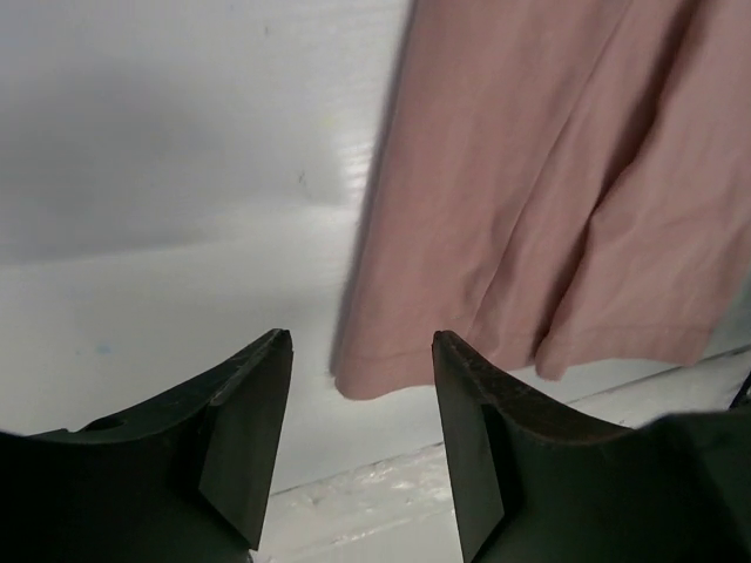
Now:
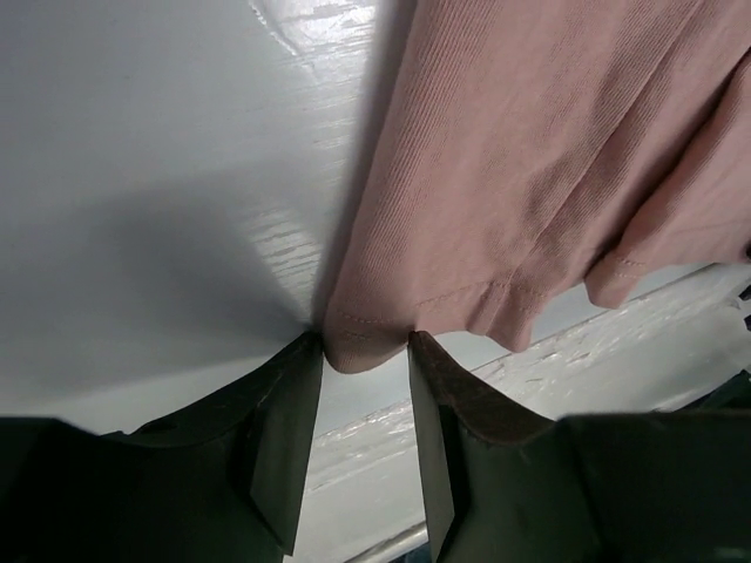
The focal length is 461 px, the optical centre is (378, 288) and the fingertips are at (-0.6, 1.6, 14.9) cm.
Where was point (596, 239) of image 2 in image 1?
[530, 328]
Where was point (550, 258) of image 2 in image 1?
[485, 332]
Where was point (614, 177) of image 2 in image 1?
[509, 278]
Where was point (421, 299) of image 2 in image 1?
[398, 352]
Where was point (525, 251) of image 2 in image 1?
[468, 326]
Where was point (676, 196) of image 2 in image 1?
[573, 296]
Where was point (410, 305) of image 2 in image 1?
[389, 355]
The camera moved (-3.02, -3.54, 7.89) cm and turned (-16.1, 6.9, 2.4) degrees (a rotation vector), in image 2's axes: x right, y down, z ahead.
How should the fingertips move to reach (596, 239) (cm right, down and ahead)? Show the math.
In image 1: (530, 328)
Lens distortion: small
Without the rotation = (530, 328) rotated by (16.1, -6.9, -2.4) degrees = (471, 193)
Shift in x = 471 - 596 = -125 px
Pixels from centre = 471 - 378 = 93 px
Depth = (focal length * move right - pixels from centre * move ahead) / shift = (461 * (-3.02) - 93 * 7.89) / (-125) = (-1392.22 - 733.77) / (-125) = -2125.99 / (-125) = 17.0 cm
Right of the camera = (x - centre x) * depth / focal length = (596 - 378) * 17.0 / 461 = 8.0 cm
Down from the camera = (y - centre y) * depth / focal length = (239 - 288) * 17.0 / 461 = -1.8 cm
Offset = (right, down, depth) - fingertips = (8.0, -1.8, 17.0) - (-0.6, 1.6, 14.9) = (8.6, -3.4, 2.1) cm
Is that point where the fingertips would close? no
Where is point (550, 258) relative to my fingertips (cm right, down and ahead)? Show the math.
In image 1: (485, 332)
Lens distortion: small
Without the rotation = (485, 332) rotated by (16.1, -6.9, -2.4) degrees = (428, 198)
Shift in x = 428 - 550 = -122 px
Pixels from centre = 428 - 378 = 50 px
Depth = (focal length * move right - pixels from centre * move ahead) / shift = (461 * (-3.02) - 50 * 7.89) / (-122) = (-1392.22 - 394.5) / (-122) = -1786.72 / (-122) = 14.6 cm
Right of the camera = (x - centre x) * depth / focal length = (550 - 378) * 14.6 / 461 = 5.4 cm
Down from the camera = (y - centre y) * depth / focal length = (258 - 288) * 14.6 / 461 = -1.0 cm
Offset = (right, down, depth) - fingertips = (5.4, -1.0, 14.6) - (-0.6, 1.6, 14.9) = (6.0, -2.6, -0.3) cm
Is that point where the fingertips would close? no
